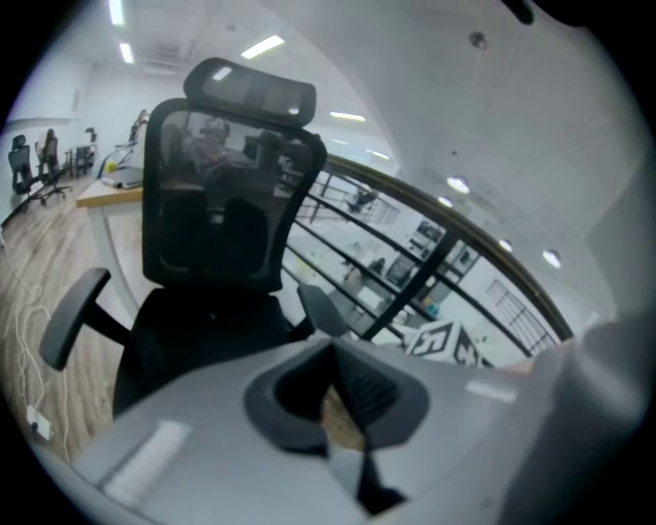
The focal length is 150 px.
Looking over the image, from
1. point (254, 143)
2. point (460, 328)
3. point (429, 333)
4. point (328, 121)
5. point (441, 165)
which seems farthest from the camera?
point (328, 121)

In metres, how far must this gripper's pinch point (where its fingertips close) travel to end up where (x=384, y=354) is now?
0.040

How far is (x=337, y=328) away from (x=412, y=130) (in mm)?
3737

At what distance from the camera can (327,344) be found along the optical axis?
9.9cm

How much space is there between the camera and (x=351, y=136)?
148.47 inches

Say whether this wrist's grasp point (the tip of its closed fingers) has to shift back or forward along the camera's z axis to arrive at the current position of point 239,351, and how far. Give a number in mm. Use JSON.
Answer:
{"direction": "forward", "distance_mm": 246}

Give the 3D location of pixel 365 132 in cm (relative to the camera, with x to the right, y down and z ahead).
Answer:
(94.5, -347.4, 330.6)

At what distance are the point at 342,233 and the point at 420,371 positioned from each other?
322.0cm

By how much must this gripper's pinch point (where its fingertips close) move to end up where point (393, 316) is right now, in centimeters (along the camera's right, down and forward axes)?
(29.4, 20.0, 57.2)

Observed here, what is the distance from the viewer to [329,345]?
0.098 m

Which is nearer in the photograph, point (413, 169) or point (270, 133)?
point (270, 133)

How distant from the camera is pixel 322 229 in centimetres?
286.1

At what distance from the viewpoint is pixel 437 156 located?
2.983 metres

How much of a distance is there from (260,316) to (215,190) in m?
0.403

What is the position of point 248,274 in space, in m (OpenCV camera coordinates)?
(-0.258, 0.035, 0.455)

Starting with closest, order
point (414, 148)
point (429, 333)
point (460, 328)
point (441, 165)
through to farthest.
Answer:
point (460, 328) < point (429, 333) < point (414, 148) < point (441, 165)

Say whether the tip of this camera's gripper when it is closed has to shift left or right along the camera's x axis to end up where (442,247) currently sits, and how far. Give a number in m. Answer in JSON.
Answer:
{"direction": "right", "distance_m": 0.415}

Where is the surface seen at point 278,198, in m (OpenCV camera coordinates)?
(-0.147, -0.185, 0.406)

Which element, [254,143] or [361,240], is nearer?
[254,143]

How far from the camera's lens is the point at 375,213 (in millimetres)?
4121

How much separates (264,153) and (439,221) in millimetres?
602

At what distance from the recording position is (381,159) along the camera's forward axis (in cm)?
403.2

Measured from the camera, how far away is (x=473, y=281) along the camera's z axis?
3.383m

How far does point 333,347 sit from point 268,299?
0.502m

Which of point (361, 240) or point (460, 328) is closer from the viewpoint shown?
point (460, 328)

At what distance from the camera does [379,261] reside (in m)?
4.186

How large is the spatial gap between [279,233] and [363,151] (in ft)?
16.595
